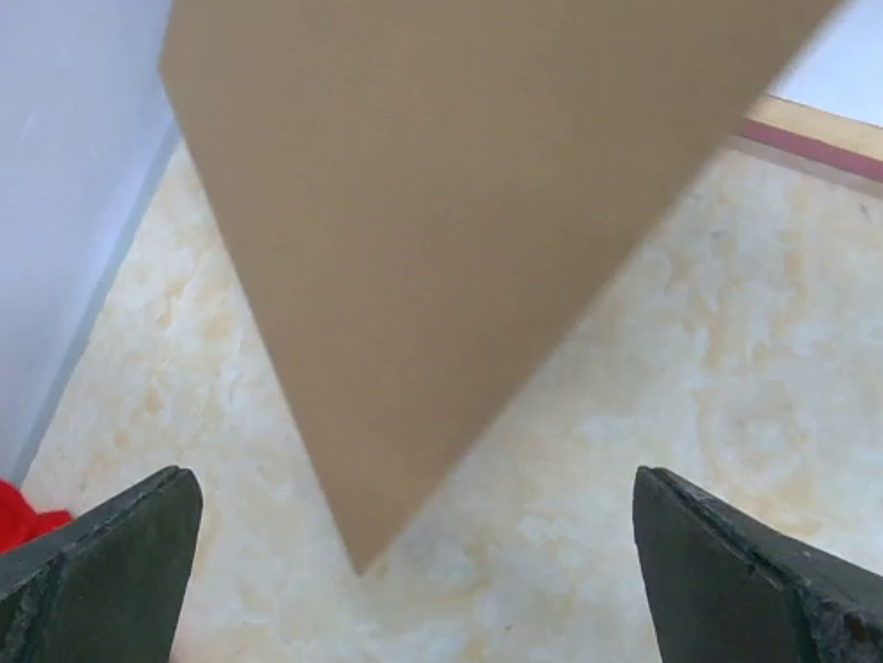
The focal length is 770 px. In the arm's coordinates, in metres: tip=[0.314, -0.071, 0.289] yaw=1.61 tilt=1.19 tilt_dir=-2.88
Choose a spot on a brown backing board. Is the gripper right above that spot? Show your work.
Brown backing board: pixel (451, 124)
Spot straight below the gripper: (671, 559)
Error right in the picture ~ -0.030 m
Error up in the picture ~ 0.143 m
Picture right, in the arm's axes = (cos(yaw), sin(yaw)) = (cos(1.61), sin(1.61)) = (-0.039, 0.999)
Picture up, in the arm's axes = (-sin(yaw), cos(yaw)) = (-0.999, -0.039)
Move = error right * picture right + error up * picture up = -0.030 * (-0.039, 0.999) + 0.143 * (-0.999, -0.039) = (-0.142, -0.036) m
Target = tip + move = (0.314, -0.071) + (-0.142, -0.036) = (0.172, -0.107) m
Length of the move = sqrt((-0.142)**2 + (-0.036)**2) = 0.146 m
Lined up (within 0.02 m)? 0.146 >= 0.02, so no
